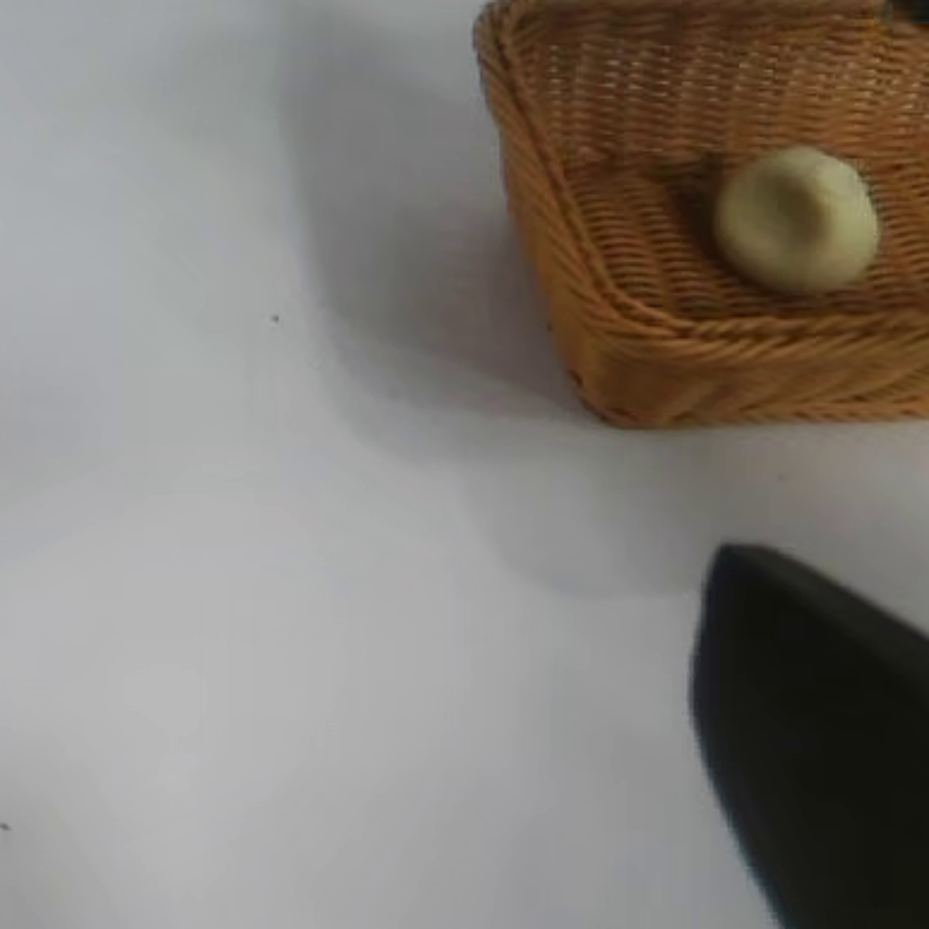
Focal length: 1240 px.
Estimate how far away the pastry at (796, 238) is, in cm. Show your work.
True size ≈ 5.9 cm
Opposite edges: (796, 147), (796, 294)
Size in pixels = 294 - 147 = 147 px
Distance = focal length · true size / size in pixels = 1240 · 5.9 / 147 = 49.8 cm
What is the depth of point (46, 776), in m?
0.358
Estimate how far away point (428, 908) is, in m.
0.341
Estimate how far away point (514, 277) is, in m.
0.515
